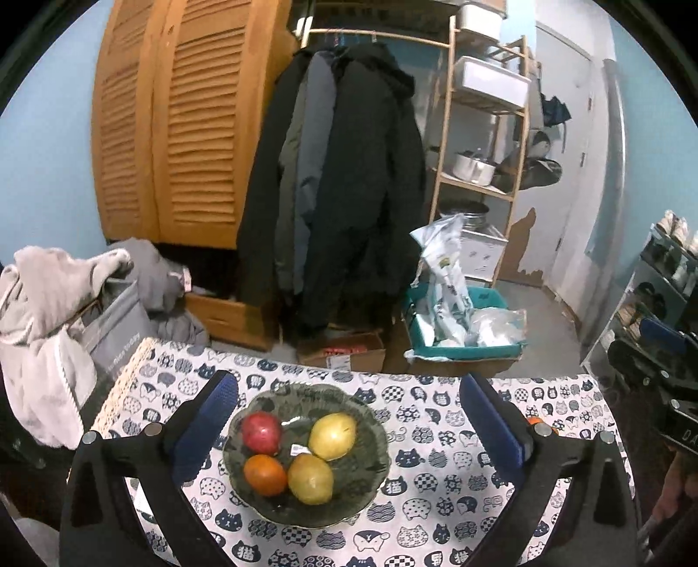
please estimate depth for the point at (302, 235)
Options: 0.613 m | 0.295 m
0.613 m

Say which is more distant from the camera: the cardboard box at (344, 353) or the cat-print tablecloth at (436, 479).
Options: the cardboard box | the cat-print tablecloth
the cardboard box

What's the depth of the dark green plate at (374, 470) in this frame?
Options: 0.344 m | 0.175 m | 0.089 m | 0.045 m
0.344 m

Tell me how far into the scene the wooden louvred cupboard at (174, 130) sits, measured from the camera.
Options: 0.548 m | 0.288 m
0.548 m

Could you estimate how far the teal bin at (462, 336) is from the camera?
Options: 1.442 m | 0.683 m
0.683 m

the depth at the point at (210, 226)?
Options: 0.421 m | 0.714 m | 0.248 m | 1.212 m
0.714 m

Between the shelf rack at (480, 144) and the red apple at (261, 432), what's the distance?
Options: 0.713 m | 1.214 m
1.214 m

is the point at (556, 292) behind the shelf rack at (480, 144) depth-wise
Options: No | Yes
Yes

